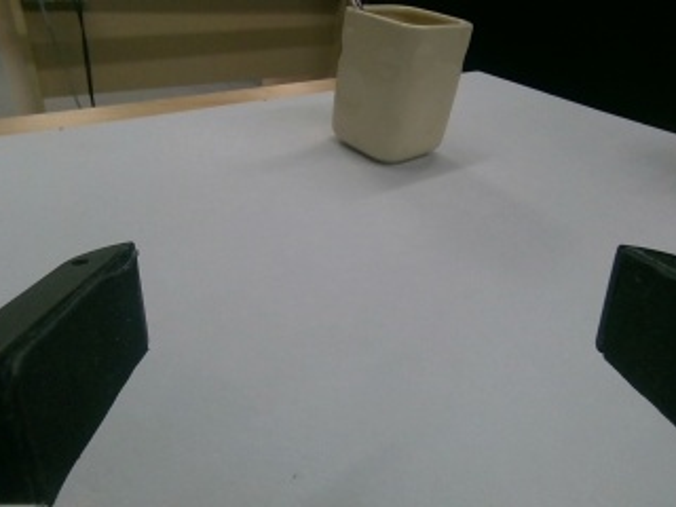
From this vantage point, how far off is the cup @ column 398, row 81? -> 13.4 in.
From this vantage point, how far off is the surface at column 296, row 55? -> 71.6 in.
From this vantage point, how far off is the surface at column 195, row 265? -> 9.8 in.
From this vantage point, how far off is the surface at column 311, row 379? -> 7.7 in.
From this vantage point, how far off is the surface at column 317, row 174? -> 14.0 in.
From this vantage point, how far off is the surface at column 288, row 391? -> 7.5 in.
